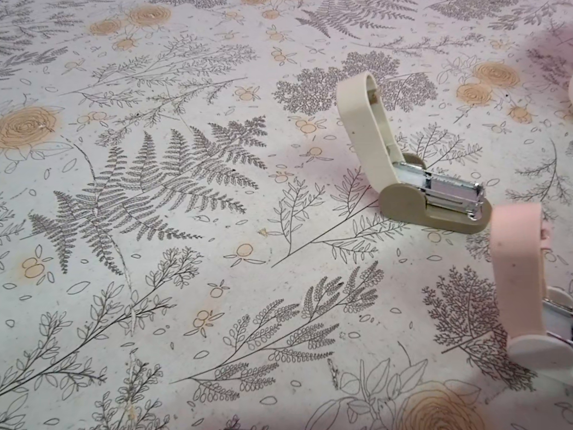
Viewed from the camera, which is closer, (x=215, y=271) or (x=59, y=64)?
(x=215, y=271)

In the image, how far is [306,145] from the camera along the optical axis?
0.26m

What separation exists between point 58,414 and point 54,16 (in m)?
0.37

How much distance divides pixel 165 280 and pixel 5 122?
0.606ft

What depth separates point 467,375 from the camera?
15.3 centimetres

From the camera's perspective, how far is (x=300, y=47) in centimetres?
34.8

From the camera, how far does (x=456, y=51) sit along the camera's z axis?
340 millimetres

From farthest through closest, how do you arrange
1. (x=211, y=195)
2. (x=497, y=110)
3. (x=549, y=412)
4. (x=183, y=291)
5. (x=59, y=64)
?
(x=59, y=64) > (x=497, y=110) > (x=211, y=195) > (x=183, y=291) > (x=549, y=412)

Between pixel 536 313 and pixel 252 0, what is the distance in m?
0.39

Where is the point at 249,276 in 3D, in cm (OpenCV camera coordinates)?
(-1.8, 3.1, 19.3)

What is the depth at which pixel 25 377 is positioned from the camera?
0.546 feet

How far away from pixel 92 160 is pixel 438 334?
0.764 feet

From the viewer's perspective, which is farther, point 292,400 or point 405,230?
point 405,230

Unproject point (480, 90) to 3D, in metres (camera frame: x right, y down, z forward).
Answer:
(0.161, -0.095, 0.297)

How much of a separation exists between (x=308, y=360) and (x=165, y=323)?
0.07 metres

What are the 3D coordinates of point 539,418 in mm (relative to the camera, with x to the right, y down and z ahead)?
(109, 81, 139)

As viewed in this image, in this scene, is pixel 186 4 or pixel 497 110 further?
pixel 186 4

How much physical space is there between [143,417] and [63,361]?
0.154ft

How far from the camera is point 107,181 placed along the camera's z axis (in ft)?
0.80

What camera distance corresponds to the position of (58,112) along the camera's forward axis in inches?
11.46

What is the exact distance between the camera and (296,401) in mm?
151

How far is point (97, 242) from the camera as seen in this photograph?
212mm

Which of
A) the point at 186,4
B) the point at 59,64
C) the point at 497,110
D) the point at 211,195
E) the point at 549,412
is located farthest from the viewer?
the point at 186,4
